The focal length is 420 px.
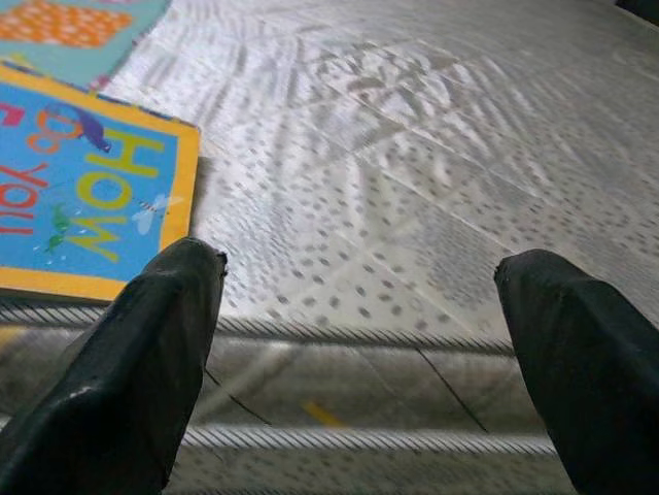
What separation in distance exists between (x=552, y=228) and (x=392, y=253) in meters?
0.17

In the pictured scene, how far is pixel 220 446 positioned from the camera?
26.5 centimetres

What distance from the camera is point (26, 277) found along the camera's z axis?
0.781 ft

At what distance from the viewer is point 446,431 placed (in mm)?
272

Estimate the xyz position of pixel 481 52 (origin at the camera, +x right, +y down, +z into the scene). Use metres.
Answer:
(0.273, -0.347, 0.756)

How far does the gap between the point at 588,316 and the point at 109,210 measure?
0.30 metres

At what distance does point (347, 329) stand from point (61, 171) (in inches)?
9.14

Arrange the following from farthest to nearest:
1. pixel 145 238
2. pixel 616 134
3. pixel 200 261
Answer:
1. pixel 616 134
2. pixel 145 238
3. pixel 200 261

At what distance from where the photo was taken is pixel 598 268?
0.35 m

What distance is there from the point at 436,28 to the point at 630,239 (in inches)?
23.85

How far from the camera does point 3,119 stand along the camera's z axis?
30.9 centimetres

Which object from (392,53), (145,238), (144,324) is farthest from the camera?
(392,53)

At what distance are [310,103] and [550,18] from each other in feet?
3.23

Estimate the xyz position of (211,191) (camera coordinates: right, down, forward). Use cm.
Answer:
(-9.7, -4.2, 34.0)

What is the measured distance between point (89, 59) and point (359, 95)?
0.31 m

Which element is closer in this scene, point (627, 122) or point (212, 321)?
point (212, 321)

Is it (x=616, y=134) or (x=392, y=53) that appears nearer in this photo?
(x=616, y=134)

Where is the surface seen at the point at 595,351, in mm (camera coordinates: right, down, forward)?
(42, 17, 66)

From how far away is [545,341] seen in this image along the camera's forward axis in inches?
3.18

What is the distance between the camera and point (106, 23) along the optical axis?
0.55m

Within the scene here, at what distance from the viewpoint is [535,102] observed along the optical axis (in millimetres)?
611

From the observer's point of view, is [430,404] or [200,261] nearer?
[200,261]

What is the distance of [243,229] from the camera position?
31.2 centimetres
